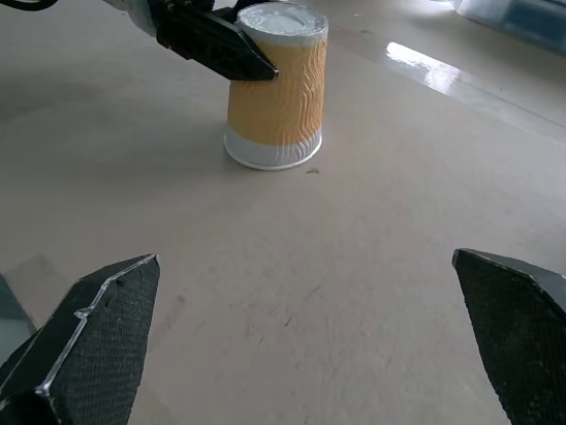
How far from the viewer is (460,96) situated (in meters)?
0.371

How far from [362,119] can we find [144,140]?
17.0cm

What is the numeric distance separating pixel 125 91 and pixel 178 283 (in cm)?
20.2

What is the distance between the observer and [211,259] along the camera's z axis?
22.4cm

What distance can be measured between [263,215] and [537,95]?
0.990 feet

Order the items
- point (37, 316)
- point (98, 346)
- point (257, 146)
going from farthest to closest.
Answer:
point (257, 146)
point (37, 316)
point (98, 346)

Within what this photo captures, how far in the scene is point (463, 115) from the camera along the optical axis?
1.143 ft

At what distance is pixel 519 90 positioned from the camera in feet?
1.276

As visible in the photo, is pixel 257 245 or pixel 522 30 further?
pixel 522 30

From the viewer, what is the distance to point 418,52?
42.7 centimetres

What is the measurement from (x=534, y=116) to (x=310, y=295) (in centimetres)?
28.0

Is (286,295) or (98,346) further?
(286,295)

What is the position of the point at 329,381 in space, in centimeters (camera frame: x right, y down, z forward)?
(2.1, 7.5, 18.0)

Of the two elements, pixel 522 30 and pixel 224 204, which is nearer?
pixel 224 204

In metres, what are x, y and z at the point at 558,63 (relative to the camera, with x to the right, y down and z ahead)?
(0.289, -0.156, 0.436)

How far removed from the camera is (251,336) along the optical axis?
0.193 meters

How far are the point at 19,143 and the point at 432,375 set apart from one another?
0.980ft

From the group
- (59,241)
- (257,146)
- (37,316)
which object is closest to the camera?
(37,316)

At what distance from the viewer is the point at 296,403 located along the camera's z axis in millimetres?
172

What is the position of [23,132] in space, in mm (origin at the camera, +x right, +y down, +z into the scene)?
(-189, -58, 288)

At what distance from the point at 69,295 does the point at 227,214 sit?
0.177 meters

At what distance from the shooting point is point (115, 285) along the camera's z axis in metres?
0.077

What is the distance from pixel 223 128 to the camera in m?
0.311
